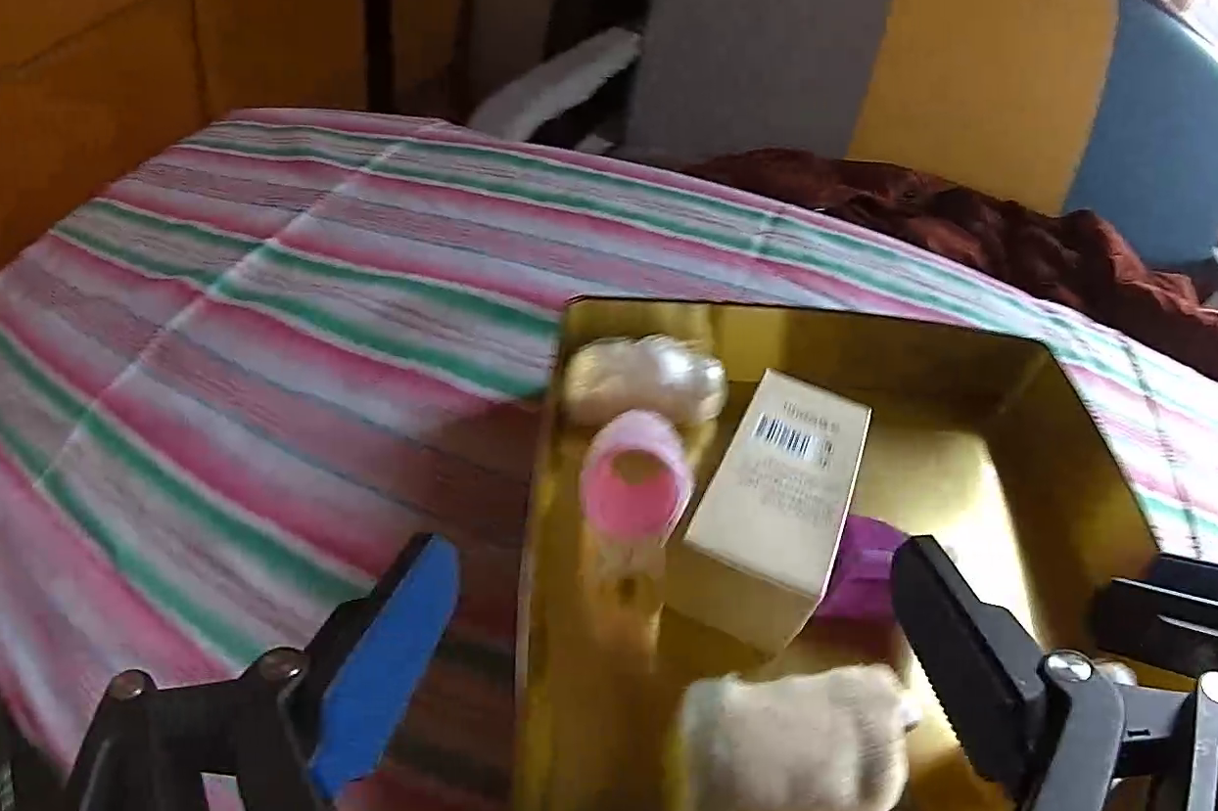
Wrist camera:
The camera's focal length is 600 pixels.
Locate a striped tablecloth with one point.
(283,314)

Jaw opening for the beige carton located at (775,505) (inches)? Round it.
2in

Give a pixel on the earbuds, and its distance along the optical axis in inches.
Not in the image

